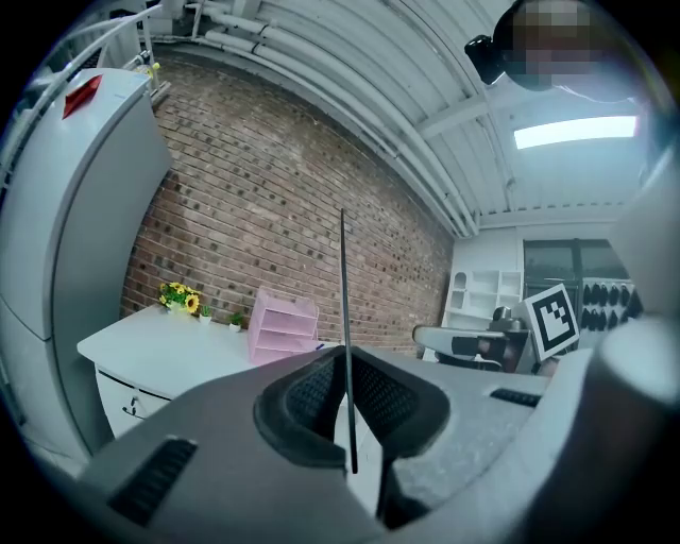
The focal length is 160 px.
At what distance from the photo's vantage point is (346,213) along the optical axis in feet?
3.96

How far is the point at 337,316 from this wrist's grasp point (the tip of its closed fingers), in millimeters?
1120

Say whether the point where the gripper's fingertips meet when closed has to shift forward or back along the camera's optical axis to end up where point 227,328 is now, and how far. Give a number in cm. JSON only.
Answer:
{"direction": "forward", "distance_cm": 61.9}

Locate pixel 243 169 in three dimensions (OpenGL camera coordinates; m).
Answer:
(-0.588, 0.603, -0.780)

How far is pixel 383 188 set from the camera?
4.715ft

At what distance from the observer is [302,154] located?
97.8 cm

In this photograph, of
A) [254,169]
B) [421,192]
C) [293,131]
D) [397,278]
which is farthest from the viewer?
[421,192]

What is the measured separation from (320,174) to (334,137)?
16.57 inches

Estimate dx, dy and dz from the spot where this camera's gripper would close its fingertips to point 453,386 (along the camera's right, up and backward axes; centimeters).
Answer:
(3.8, 0.5, 6.0)

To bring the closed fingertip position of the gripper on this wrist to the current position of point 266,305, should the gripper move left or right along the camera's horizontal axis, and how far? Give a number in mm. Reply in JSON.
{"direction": "left", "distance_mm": 287}

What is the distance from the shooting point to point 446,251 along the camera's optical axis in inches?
91.73

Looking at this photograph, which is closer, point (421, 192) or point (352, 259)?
point (352, 259)

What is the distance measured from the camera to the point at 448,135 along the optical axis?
46.84 inches

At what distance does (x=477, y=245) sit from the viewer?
6.991 feet

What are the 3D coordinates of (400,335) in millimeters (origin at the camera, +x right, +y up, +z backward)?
(644, -727, -1653)

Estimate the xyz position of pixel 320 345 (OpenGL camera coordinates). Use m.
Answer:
(-0.105, -0.368, -0.730)

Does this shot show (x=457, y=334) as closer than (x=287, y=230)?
Yes

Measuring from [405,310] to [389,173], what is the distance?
1.49 m

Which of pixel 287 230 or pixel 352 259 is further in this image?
pixel 352 259

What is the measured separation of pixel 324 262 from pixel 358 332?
667mm

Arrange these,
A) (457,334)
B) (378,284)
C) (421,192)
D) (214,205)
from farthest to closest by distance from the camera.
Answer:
(421,192) → (378,284) → (214,205) → (457,334)

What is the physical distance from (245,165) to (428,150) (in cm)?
148.0

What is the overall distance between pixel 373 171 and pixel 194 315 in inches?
68.57

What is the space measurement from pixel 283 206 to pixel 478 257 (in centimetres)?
277.3

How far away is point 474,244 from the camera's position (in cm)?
218.3

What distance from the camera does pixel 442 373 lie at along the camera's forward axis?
6.0 centimetres

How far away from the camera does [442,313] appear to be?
2.31 m
